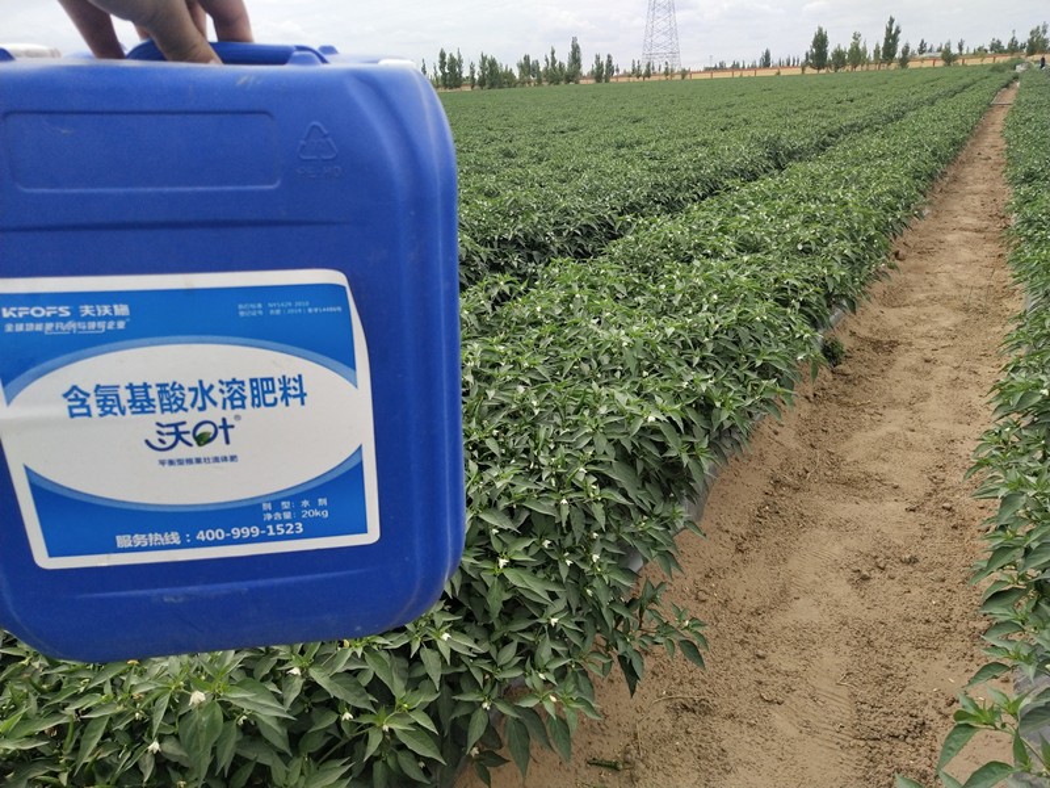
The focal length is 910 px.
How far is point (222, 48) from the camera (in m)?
0.545
